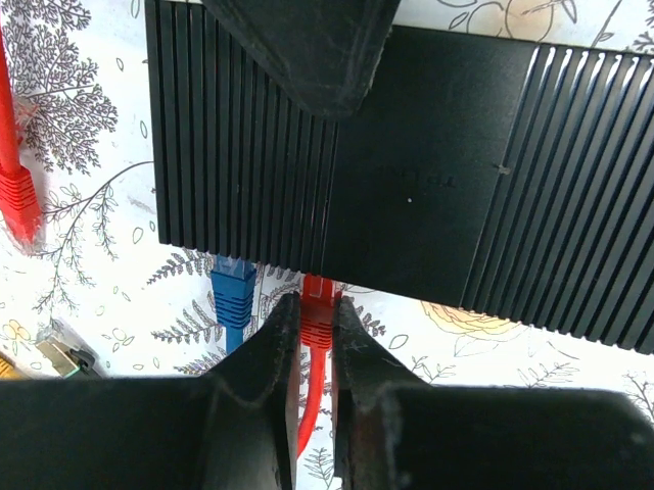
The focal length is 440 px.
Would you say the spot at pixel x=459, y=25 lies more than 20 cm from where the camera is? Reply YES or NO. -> NO
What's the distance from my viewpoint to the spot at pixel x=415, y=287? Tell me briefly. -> Roughly 11.8 cm from the viewpoint.
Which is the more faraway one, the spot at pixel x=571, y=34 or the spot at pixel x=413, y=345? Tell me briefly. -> The spot at pixel x=413, y=345 is further away.
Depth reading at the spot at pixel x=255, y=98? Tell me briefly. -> The depth is 10.8 cm.
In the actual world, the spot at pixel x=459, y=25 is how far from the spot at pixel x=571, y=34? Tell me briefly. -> About 2.7 cm apart.
